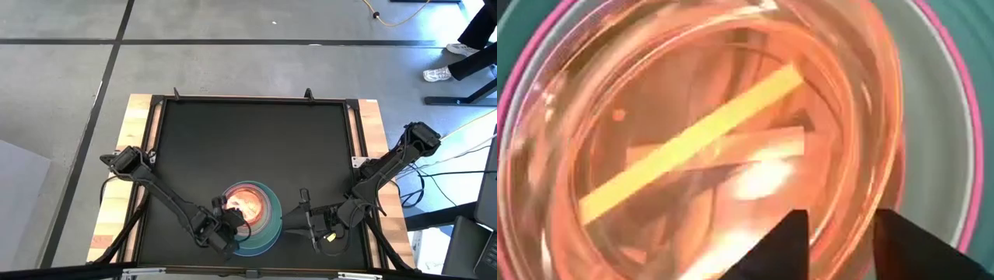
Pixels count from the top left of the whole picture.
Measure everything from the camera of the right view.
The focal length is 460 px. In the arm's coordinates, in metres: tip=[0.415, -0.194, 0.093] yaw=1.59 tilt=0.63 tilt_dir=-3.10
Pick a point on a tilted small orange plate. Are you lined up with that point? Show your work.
Tilted small orange plate: at (696, 158)
Where the gripper would land if lowered straight down: (829, 246)
Offset right in the image ≈ -0.053 m
Offset up in the image ≈ 0.036 m
Image right, in the arm's axes = (cos(yaw), sin(yaw)) = (cos(1.59), sin(1.59)) = (-0.019, 1.000)
Image up, in the arm's axes = (-sin(yaw), cos(yaw)) = (-1.000, -0.019)
Move = offset right × image right + offset up × image up = -0.053 × (-0.019, 1.000) + 0.036 × (-1.000, -0.019) = (-0.035, -0.054) m
Goal = tip + move = (0.415, -0.194) + (-0.035, -0.054) = (0.380, -0.248) m
Length of the move = √((-0.035)² + (-0.054)²) = 0.064 m
Lined up (within 0.02 m)? 0.064 ≥ 0.02, so no
